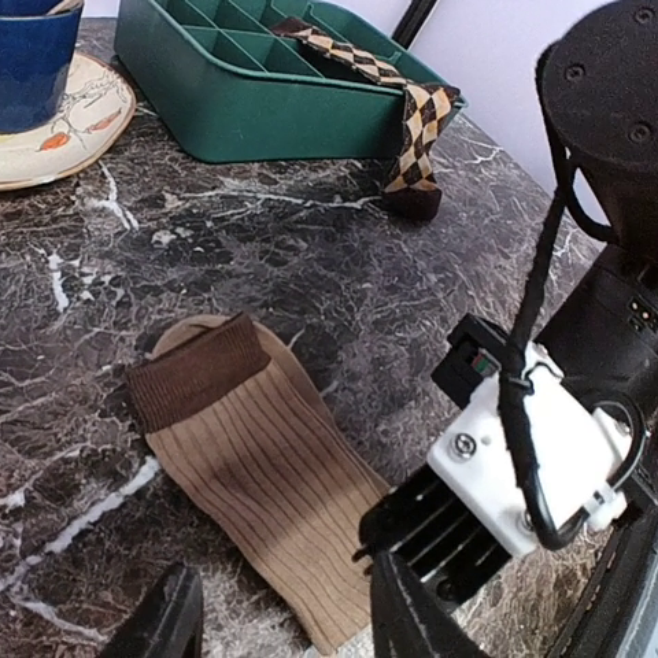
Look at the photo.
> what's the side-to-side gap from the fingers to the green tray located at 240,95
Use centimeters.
2.7 centimeters left, more or less.
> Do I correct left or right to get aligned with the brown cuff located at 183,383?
Left.
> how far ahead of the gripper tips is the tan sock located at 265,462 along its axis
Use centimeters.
Roughly 10.2 centimeters.
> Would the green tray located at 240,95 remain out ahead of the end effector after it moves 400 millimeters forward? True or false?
false
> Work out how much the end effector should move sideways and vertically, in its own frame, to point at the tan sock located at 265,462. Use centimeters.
Move the gripper 0.8 centimeters left and 5.1 centimeters down.
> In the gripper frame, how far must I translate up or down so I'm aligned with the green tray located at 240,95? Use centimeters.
Go 11.3 centimeters up.
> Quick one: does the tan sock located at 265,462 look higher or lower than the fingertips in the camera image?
The tan sock located at 265,462 is higher in the camera image.
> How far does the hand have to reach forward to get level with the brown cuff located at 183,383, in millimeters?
It's 118 millimeters.
